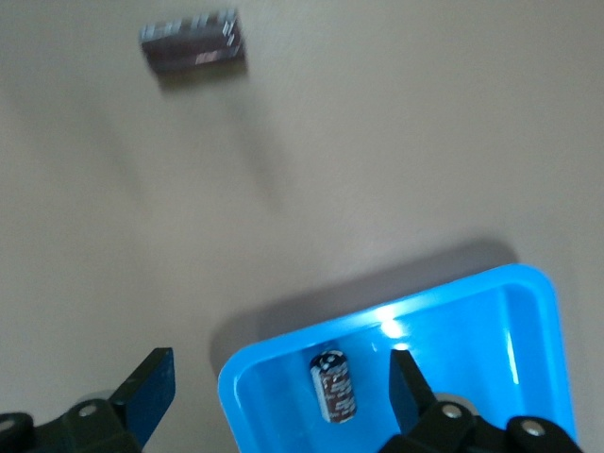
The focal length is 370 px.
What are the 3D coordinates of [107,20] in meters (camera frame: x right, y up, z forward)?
(-0.132, 0.140, 0.241)

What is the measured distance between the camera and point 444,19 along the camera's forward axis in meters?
0.259

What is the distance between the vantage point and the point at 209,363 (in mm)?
295

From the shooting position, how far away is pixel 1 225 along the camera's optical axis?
260mm

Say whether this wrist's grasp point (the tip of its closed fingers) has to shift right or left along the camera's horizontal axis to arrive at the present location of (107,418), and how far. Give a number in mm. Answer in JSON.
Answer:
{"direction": "left", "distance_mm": 44}

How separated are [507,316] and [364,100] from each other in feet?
0.704

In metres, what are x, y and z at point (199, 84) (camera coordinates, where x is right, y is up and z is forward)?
(-0.073, 0.102, 0.254)

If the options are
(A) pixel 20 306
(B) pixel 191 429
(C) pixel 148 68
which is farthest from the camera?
(B) pixel 191 429

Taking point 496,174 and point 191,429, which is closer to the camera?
point 496,174

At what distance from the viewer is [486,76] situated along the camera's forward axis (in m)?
0.269

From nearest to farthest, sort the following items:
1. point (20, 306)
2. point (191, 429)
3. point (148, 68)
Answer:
point (148, 68), point (20, 306), point (191, 429)

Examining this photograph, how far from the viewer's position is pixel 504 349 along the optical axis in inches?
12.38

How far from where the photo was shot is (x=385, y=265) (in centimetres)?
29.2

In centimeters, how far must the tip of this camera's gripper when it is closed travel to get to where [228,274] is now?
13.0

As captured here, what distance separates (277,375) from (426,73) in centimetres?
26.1

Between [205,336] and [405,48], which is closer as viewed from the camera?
[405,48]

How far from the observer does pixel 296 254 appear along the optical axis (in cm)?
28.3

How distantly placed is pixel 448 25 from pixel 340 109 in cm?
9.8

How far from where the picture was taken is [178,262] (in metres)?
0.277

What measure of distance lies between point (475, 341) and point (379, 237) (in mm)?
126

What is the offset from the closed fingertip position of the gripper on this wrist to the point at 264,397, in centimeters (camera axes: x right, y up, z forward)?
(-2.3, -7.6, 13.7)

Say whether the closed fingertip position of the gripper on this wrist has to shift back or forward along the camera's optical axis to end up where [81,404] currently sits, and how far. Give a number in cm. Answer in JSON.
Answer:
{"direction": "back", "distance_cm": 5.9}

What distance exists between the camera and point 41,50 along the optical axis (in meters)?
0.241

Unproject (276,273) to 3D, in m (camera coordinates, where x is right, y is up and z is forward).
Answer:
(-0.022, -0.033, 0.285)

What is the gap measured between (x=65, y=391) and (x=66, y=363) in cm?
2.4

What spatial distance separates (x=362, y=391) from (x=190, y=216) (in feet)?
0.666

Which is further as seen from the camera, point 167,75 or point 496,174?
point 496,174
